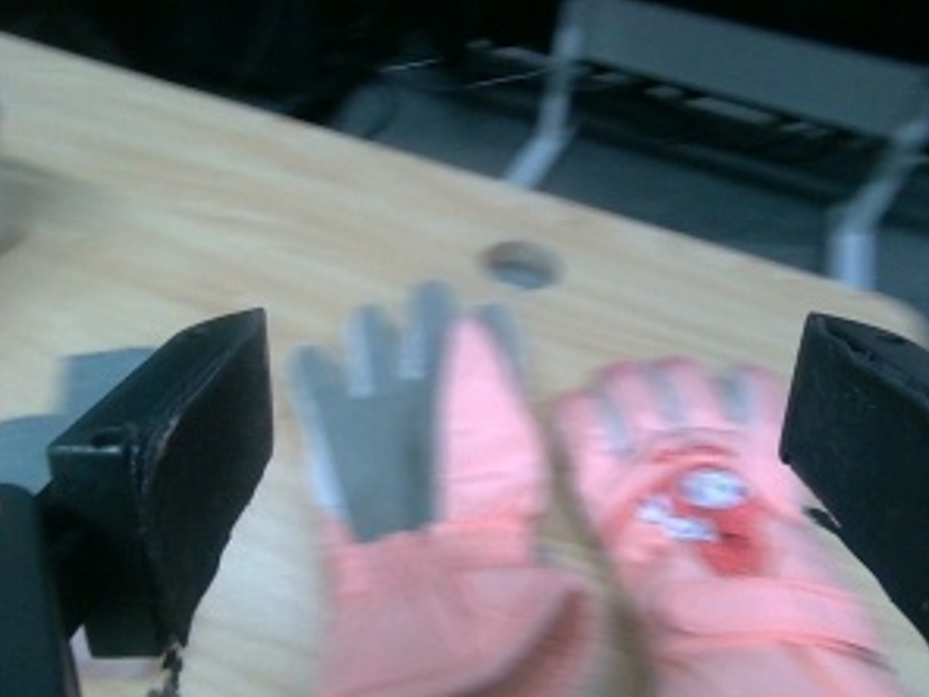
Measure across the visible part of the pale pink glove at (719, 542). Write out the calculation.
True span: about 7.5 cm
Edge pixels: (622, 580), (801, 512)
Apparent span = sqrt((801 - 622)^2 + (580 - 512)^2) = 191 px
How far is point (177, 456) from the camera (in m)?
0.07
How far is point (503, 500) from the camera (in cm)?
26.6
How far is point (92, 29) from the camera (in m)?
1.48
